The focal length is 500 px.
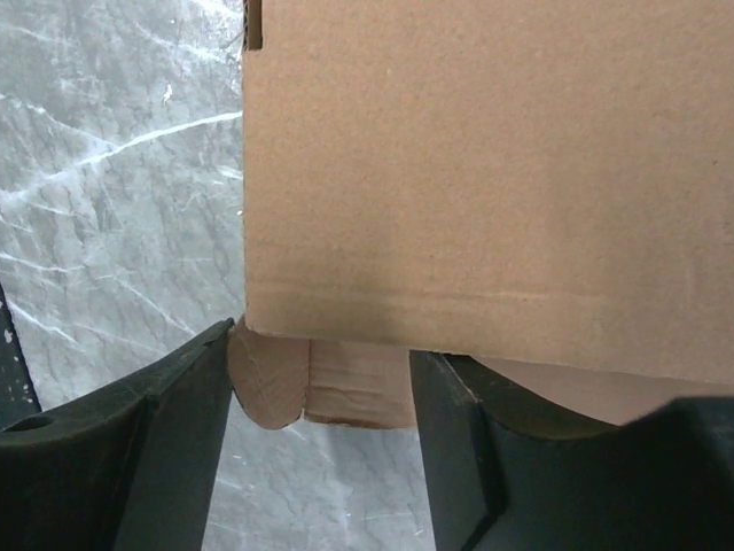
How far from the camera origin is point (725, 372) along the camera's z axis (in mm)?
102

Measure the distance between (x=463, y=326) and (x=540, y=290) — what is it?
0.017 m

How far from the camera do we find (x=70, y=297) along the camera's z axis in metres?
0.191

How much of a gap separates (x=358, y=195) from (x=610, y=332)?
0.190ft

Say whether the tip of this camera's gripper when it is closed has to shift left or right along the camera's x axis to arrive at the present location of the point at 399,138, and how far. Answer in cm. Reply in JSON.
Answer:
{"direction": "right", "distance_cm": 1.9}

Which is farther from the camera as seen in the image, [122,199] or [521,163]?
[122,199]

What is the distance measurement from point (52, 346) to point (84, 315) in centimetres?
2.3

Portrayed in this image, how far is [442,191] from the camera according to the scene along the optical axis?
9.8 centimetres

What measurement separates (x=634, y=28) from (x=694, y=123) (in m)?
0.020

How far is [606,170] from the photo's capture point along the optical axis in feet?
0.307

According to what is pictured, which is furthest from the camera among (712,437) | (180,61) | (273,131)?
(180,61)

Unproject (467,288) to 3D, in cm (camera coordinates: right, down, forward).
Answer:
(2.0, 0.3, 10.4)

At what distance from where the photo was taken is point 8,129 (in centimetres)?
17.3

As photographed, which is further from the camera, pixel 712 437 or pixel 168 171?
pixel 168 171

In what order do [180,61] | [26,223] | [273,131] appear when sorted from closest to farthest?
[273,131] < [180,61] < [26,223]

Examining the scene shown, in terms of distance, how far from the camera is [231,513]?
214 millimetres

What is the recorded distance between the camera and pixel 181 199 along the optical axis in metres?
0.173

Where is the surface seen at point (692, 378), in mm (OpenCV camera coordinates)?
(66, 21, 103)

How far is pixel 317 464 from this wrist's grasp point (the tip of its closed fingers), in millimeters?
78

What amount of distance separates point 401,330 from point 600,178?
0.049 m

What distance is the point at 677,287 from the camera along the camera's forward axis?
0.098m

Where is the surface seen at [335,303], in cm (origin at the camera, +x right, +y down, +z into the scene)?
(-0.7, 0.6, 10.8)

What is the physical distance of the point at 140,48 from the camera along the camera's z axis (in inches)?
6.28

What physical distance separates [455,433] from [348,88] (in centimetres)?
6.7

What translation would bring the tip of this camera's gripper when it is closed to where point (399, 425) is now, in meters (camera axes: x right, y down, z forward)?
(0.024, 0.035, 0.028)

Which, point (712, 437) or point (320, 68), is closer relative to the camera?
point (712, 437)

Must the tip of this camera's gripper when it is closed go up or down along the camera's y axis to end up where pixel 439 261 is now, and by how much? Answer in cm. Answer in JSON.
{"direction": "up", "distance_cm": 2.1}
